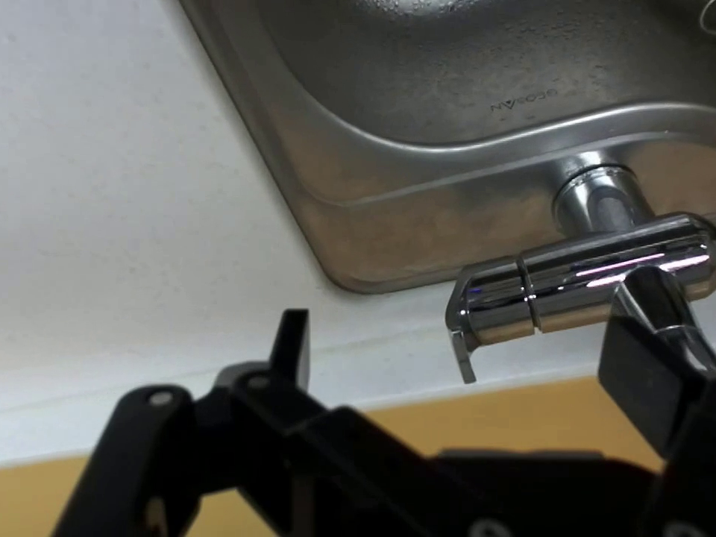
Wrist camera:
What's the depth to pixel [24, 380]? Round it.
Looks like 48 cm.
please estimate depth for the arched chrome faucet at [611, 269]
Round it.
Maybe 29 cm.
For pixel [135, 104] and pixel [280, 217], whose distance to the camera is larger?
Pixel [280, 217] is more distant.
